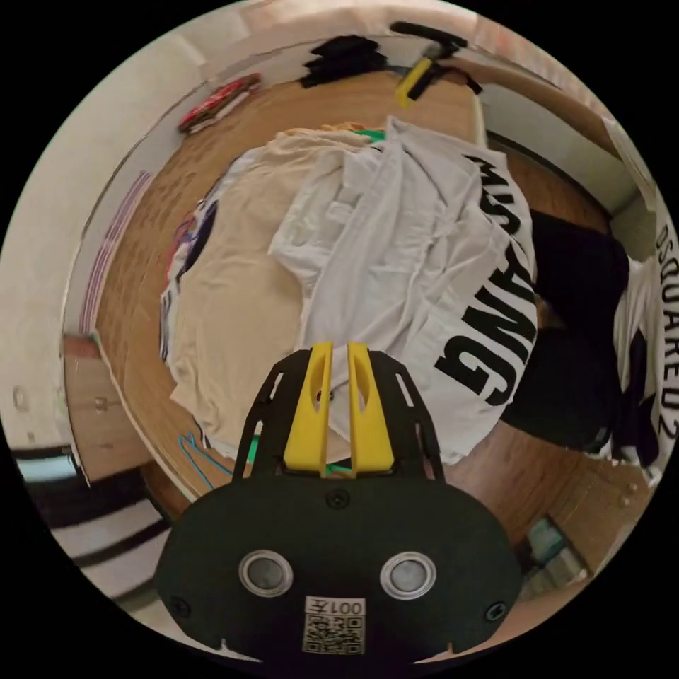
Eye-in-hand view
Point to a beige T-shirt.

column 233, row 318

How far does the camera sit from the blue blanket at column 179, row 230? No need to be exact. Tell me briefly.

I can't tell, because I don't see any blue blanket.

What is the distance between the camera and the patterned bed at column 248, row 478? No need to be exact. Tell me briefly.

I don't see the patterned bed anywhere in the frame.

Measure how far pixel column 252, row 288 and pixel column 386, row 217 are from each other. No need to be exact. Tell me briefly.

About 24 centimeters apart.

